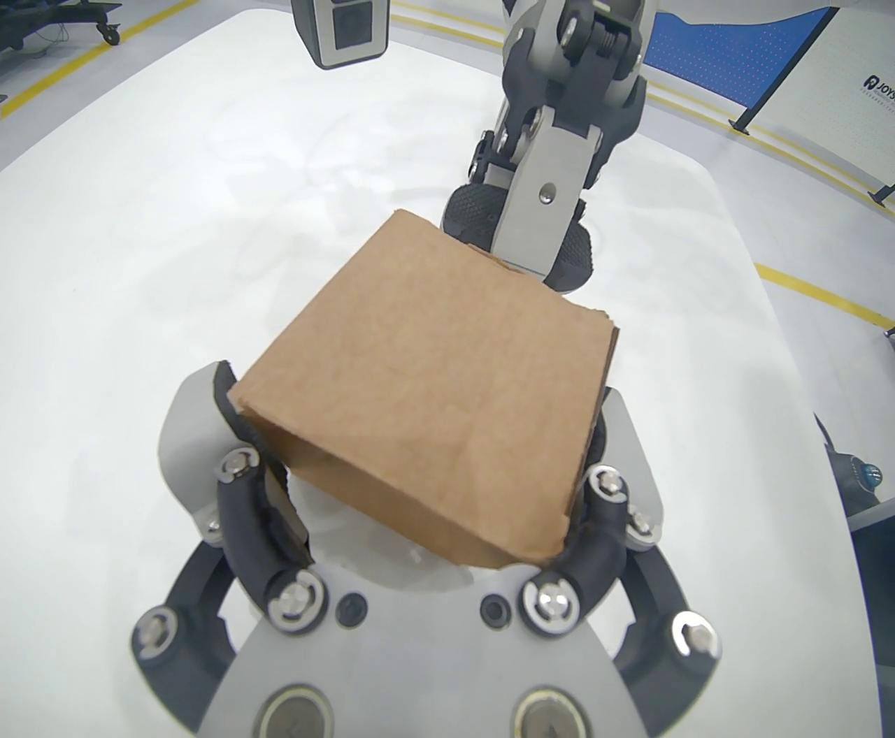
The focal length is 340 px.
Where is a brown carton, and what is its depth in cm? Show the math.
Position in the image: (433, 391)
Edge pixels: (297, 316), (583, 466)
Size in the image = √((583 - 297)² + (466 - 316)²) = 323 px
True size ≈ 8.3 cm
Distance from the camera = focal length · true size / size in the image = 340 · 8.3 / 323 = 8.7 cm
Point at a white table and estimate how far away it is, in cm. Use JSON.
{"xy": [140, 209], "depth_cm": 18.8}
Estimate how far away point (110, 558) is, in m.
0.11
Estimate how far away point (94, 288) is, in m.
0.16
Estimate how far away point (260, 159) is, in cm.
22.8
